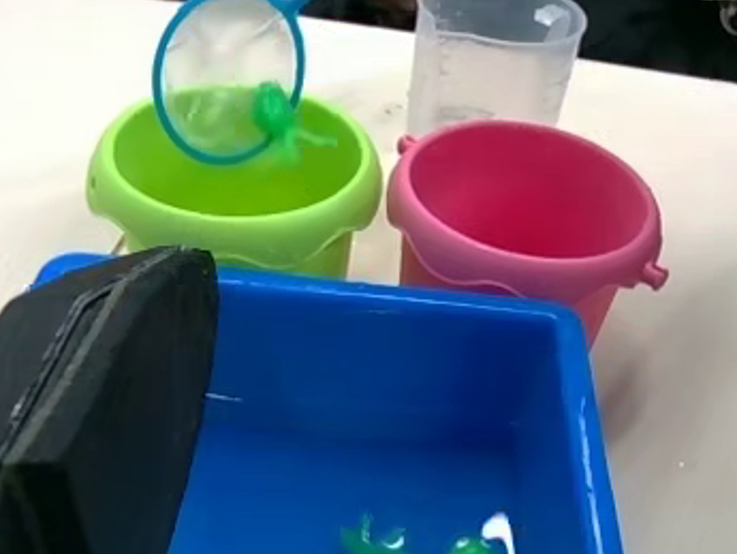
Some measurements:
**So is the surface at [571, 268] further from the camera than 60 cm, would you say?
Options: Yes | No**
No

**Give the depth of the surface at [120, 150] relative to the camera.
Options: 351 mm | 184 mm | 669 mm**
351 mm

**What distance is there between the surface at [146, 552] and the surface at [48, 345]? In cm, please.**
2.1 cm

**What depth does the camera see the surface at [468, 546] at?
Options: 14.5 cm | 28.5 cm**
28.5 cm

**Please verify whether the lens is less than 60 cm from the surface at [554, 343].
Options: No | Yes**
Yes

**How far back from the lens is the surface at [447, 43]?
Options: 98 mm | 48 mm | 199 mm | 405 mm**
405 mm

